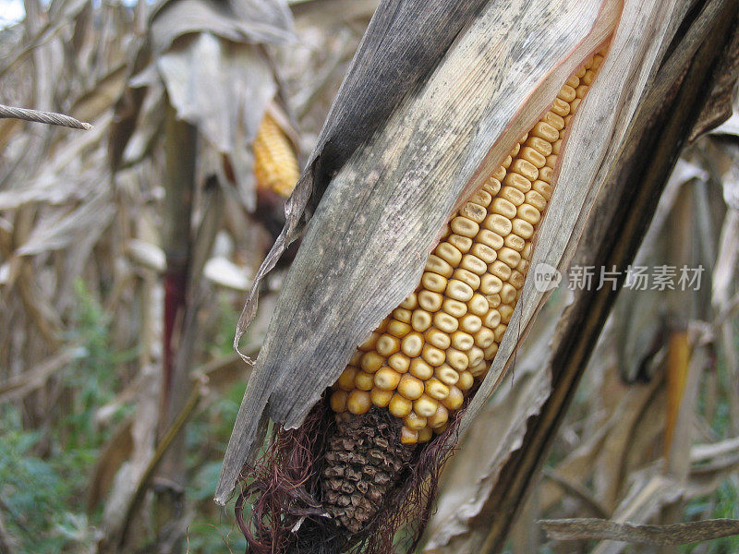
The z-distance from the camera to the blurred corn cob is 72.5 cm.
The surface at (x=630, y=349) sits 80.1 cm from the camera.
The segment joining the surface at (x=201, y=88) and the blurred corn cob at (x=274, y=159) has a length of 9.0 cm.
